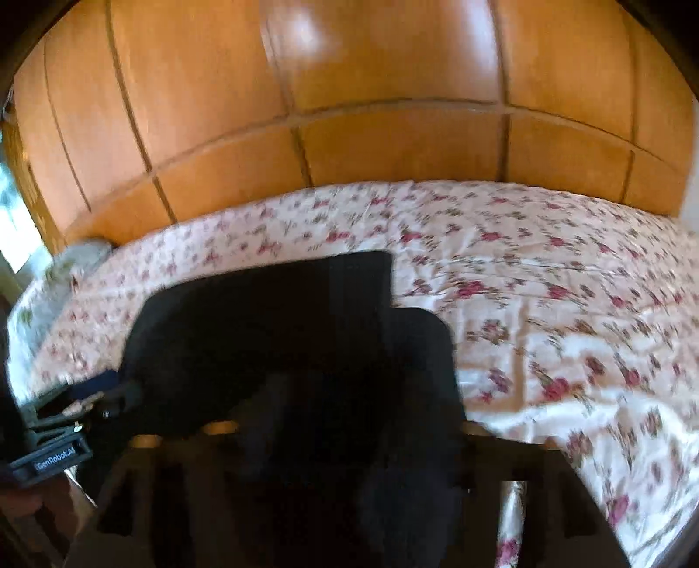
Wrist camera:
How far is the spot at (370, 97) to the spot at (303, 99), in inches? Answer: 4.8 in.
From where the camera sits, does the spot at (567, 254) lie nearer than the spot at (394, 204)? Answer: Yes.
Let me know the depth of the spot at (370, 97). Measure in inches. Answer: 14.6 in.
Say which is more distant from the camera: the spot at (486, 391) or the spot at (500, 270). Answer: The spot at (500, 270).
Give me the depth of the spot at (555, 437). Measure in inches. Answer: 4.8 in.
